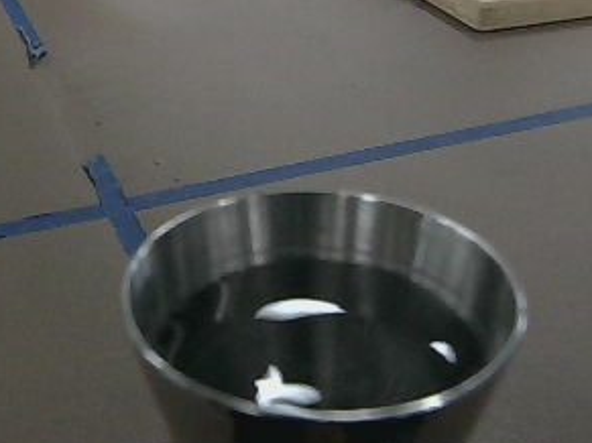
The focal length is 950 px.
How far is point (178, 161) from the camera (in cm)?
39.1
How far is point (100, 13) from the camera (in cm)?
55.5
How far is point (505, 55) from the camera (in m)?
0.49
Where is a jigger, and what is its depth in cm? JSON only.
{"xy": [326, 336], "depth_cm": 20.7}
